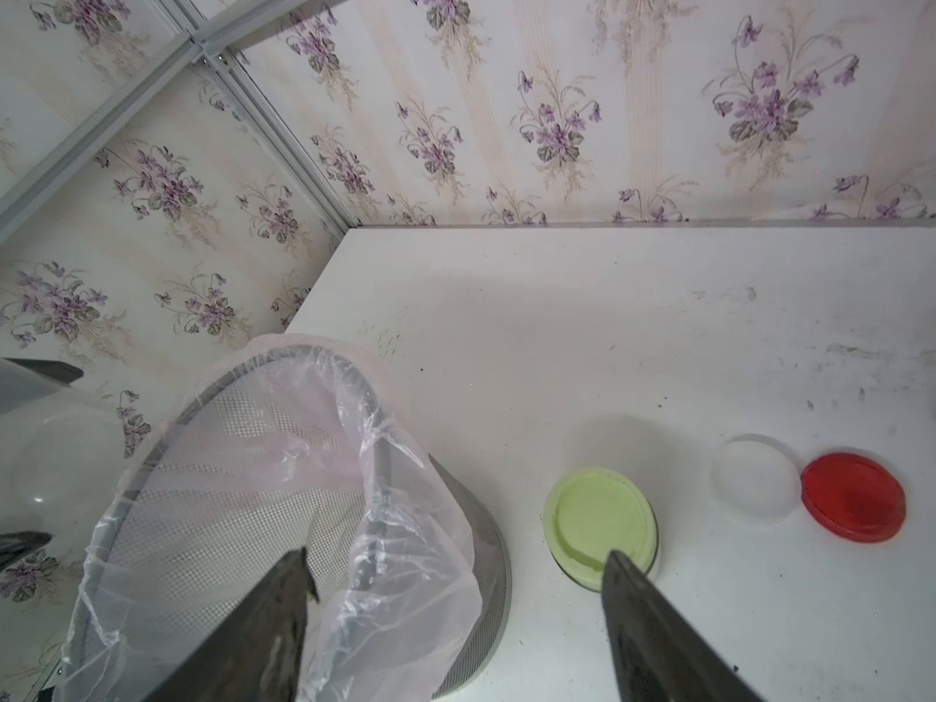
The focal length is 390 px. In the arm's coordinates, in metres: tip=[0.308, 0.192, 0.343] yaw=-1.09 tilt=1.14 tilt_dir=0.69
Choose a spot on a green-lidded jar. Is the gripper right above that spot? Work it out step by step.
Green-lidded jar: pixel (599, 524)
Spot straight below the gripper: (614, 637)
Error right in the image ≈ 0.015 m (measured parallel to the ground, though from here the point appears left of the landing spot)
Error up in the image ≈ 0.063 m
Image right, in the arm's axes = (cos(yaw), sin(yaw)) = (cos(-1.09), sin(-1.09)) = (0.462, -0.887)
Image up, in the arm's axes = (-sin(yaw), cos(yaw)) = (0.887, 0.462)
Move = error right × image right + error up × image up = 0.015 × (0.462, -0.887) + 0.063 × (0.887, 0.462) = (0.063, 0.016) m
New position = tip + move = (0.308, 0.192) + (0.063, 0.016) = (0.371, 0.208) m
Length of the move = √(0.063² + 0.016²) = 0.065 m
Lined up (within 0.02 m)? 0.065 ≥ 0.02, so no
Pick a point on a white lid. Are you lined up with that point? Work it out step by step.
White lid: pixel (755, 475)
Spot straight below the gripper: (614, 637)
Error right in the image ≈ 0.146 m
Error up in the image ≈ 0.110 m
Image right, in the arm's axes = (cos(yaw), sin(yaw)) = (cos(-1.09), sin(-1.09)) = (0.462, -0.887)
Image up, in the arm's axes = (-sin(yaw), cos(yaw)) = (0.887, 0.462)
Move = error right × image right + error up × image up = 0.146 × (0.462, -0.887) + 0.110 × (0.887, 0.462) = (0.165, -0.079) m
New position = tip + move = (0.308, 0.192) + (0.165, -0.079) = (0.473, 0.113) m
Length of the move = √(0.165² + (-0.079)²) = 0.183 m
Lined up (within 0.02 m)? 0.183 ≥ 0.02, so no
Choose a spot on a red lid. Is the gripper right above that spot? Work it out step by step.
Red lid: pixel (852, 496)
Spot straight below the gripper: (614, 637)
Error right in the image ≈ 0.205 m
Error up in the image ≈ 0.085 m
Image right, in the arm's axes = (cos(yaw), sin(yaw)) = (cos(-1.09), sin(-1.09)) = (0.462, -0.887)
Image up, in the arm's axes = (-sin(yaw), cos(yaw)) = (0.887, 0.462)
Move = error right × image right + error up × image up = 0.205 × (0.462, -0.887) + 0.085 × (0.887, 0.462) = (0.170, -0.143) m
New position = tip + move = (0.308, 0.192) + (0.170, -0.143) = (0.478, 0.049) m
Length of the move = √(0.170² + (-0.143)²) = 0.222 m
Lined up (within 0.02 m)? 0.222 ≥ 0.02, so no
